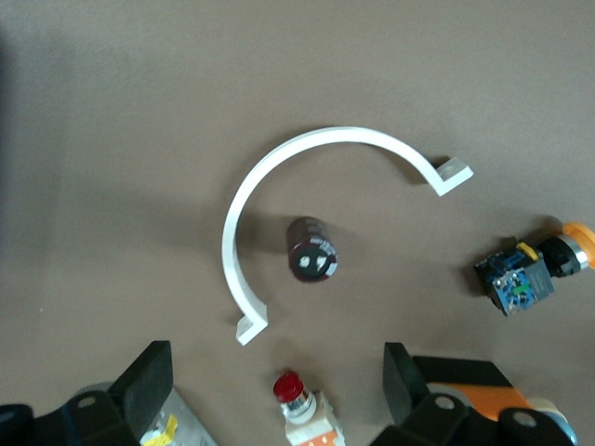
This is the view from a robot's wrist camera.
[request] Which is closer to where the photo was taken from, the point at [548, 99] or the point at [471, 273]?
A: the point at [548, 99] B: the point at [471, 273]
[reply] A
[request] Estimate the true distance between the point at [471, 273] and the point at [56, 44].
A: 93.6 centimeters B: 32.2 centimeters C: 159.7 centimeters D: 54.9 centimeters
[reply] B
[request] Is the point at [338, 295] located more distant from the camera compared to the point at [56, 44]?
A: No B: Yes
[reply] B
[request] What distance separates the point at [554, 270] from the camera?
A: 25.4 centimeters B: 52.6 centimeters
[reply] A
